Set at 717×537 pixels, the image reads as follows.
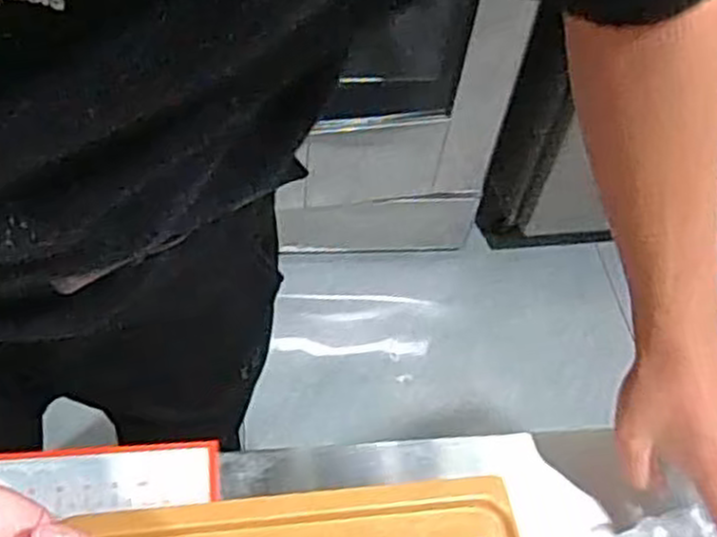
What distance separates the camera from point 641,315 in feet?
1.713

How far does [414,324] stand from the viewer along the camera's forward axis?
1.646 m

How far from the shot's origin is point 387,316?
1645 mm

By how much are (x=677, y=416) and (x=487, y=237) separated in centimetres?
127.4

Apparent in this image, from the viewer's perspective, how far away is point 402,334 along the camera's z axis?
63.88 inches

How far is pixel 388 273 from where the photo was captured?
1.714 m

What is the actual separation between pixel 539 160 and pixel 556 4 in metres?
1.087

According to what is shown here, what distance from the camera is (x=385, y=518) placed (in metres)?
0.552

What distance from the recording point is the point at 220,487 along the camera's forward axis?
55.0cm

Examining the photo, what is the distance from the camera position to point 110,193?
363 mm

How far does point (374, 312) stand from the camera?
5.380 feet

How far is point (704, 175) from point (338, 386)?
1122 mm

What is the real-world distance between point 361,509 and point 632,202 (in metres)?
0.279

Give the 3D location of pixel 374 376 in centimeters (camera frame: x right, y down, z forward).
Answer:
(2.4, 21.7, 155.2)

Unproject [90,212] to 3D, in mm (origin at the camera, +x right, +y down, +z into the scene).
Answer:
(-137, -28, 373)

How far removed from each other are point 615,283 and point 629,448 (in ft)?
3.987

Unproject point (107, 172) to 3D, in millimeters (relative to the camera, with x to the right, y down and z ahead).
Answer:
(-119, -45, 348)
